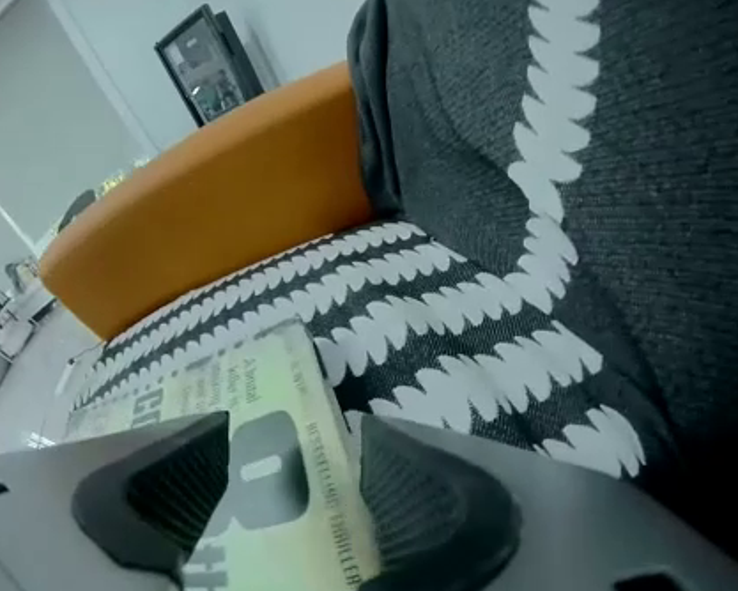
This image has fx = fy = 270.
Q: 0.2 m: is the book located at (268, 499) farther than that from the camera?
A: no
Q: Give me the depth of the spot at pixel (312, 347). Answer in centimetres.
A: Looks like 15.9 cm.
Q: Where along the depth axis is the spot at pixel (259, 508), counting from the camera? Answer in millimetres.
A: It's roughly 96 mm from the lens.
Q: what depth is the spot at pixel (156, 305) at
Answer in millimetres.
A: Estimated at 313 mm.
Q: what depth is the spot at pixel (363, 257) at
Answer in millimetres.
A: Estimated at 279 mm.
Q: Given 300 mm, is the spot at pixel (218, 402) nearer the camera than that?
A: yes
